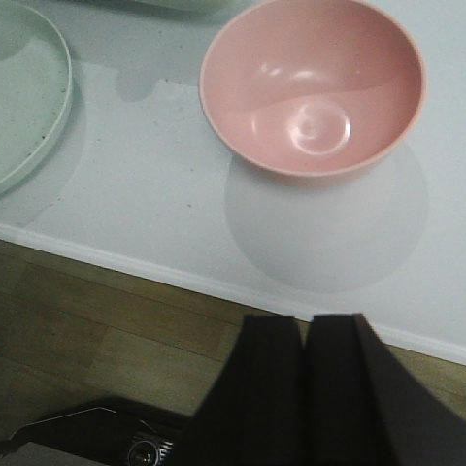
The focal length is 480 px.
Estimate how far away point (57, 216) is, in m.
0.317
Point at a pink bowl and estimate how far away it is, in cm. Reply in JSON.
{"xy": [312, 83], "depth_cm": 35.2}
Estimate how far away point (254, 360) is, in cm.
9.9
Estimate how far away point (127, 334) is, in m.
1.068
